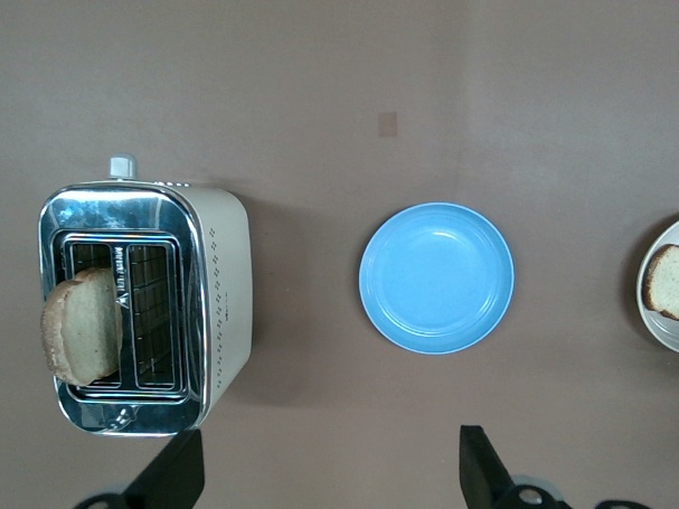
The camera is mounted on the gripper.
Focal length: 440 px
If a tool sits on the right side of the toaster in the camera's view and pushes it sideways, will the toaster move away from the gripper? yes
Scanning the gripper left-to-right across the camera view, does it line up with the toaster after or before crossing where it is now? before
